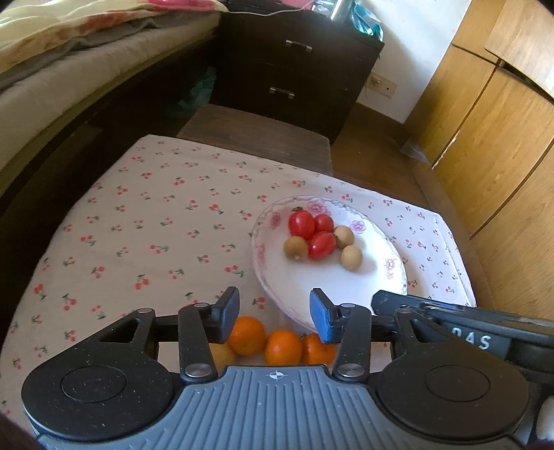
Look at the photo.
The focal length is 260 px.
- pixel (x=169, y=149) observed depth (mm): 351
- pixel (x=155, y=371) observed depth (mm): 56
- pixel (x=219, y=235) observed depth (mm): 278
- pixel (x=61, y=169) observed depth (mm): 218
